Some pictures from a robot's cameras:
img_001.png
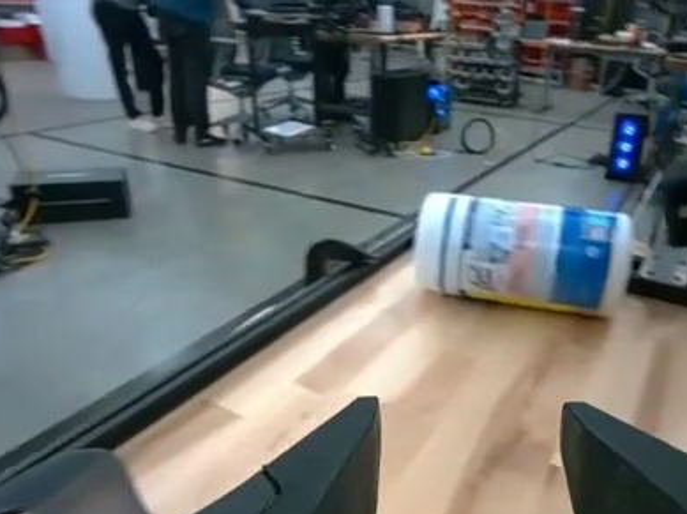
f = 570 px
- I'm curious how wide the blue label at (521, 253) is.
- 9.9 cm
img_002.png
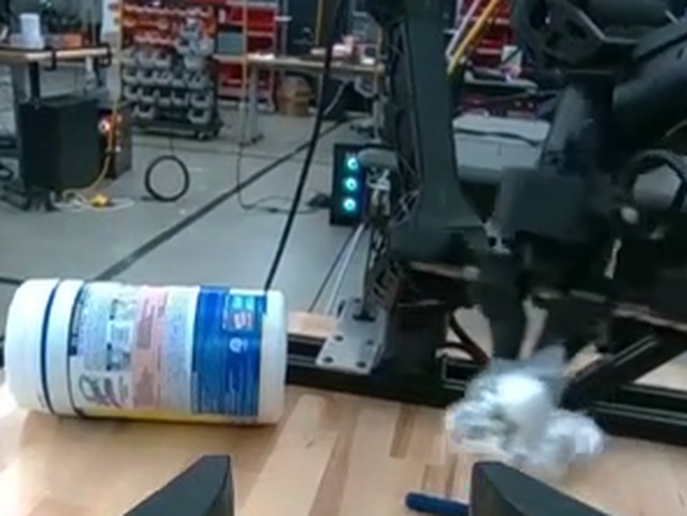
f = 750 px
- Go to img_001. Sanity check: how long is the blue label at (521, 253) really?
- 14.1 cm
